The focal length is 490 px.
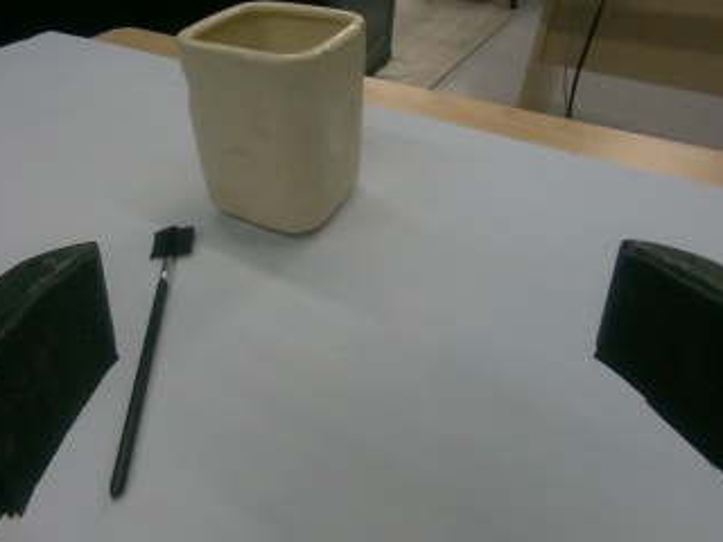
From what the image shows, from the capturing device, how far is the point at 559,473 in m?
0.195

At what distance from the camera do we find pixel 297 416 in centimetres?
20.7

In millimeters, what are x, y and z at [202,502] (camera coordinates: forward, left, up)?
(179, 60, -87)

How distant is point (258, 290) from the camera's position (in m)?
0.261

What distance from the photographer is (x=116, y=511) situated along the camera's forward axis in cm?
17.5

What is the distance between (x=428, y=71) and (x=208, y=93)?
7.194 ft

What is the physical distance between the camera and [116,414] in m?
0.204

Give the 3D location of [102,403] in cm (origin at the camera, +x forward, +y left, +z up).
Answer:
(20.7, 11.4, -5.9)

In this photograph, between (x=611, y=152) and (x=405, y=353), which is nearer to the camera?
(x=405, y=353)

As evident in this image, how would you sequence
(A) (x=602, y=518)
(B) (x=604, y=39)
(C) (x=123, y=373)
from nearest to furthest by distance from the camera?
(A) (x=602, y=518) → (C) (x=123, y=373) → (B) (x=604, y=39)

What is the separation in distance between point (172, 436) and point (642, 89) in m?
2.482

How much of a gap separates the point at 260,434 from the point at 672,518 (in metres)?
0.154

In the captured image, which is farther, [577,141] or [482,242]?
[577,141]

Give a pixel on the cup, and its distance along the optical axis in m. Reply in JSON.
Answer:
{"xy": [279, 111], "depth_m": 0.236}

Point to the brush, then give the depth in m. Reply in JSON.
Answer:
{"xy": [145, 362], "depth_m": 0.221}

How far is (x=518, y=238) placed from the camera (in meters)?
0.299

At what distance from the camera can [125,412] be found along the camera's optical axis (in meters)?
0.205

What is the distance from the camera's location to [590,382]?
8.89 inches

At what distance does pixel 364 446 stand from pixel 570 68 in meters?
1.520
